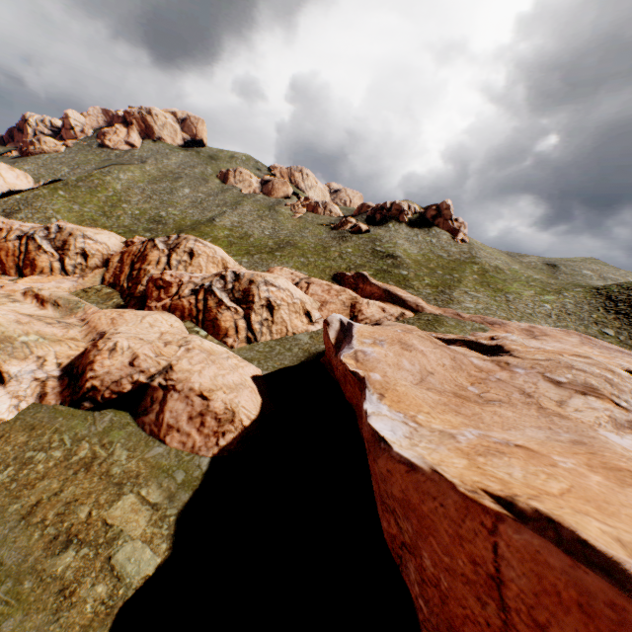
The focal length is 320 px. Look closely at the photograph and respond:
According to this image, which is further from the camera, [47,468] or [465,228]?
[465,228]

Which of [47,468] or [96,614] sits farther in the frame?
[47,468]

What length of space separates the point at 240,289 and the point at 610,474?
30.6 meters

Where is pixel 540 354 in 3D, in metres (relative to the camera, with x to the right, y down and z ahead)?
(15.10, 2.55, 21.23)

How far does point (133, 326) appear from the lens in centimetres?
2844

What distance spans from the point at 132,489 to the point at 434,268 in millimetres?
53417

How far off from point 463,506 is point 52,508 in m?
18.9

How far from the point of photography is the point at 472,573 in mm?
7527

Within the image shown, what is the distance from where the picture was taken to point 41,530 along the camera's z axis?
14.5 meters

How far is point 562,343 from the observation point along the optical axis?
104 ft

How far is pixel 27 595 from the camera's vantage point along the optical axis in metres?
12.3

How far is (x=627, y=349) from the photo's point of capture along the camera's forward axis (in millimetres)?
34312

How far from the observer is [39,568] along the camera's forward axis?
13.2 metres

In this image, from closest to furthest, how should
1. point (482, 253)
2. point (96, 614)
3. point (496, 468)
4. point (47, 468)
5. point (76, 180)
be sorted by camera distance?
point (496, 468)
point (96, 614)
point (47, 468)
point (482, 253)
point (76, 180)

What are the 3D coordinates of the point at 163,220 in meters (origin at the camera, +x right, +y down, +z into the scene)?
(-33.80, -21.11, 70.00)

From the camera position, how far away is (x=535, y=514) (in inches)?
273

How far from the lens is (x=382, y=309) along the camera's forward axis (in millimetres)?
38031

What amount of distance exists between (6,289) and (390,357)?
131 feet

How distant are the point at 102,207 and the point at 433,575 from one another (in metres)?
85.3

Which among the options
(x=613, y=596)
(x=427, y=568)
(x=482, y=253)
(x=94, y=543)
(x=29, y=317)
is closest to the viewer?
(x=613, y=596)

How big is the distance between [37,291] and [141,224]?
39198mm

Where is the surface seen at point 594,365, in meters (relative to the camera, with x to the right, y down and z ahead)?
(16.93, 3.03, 19.17)

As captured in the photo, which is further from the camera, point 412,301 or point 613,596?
point 412,301
